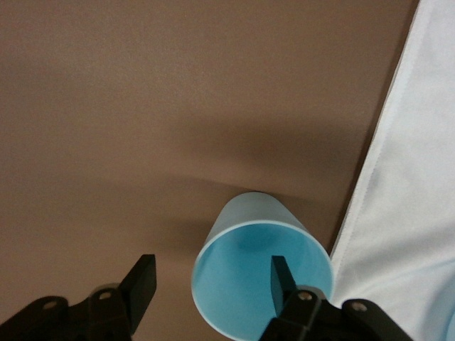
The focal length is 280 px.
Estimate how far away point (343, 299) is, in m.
0.243
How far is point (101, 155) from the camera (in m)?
0.217
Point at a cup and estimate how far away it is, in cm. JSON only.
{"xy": [254, 229], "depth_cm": 23.1}
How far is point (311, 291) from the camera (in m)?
0.115
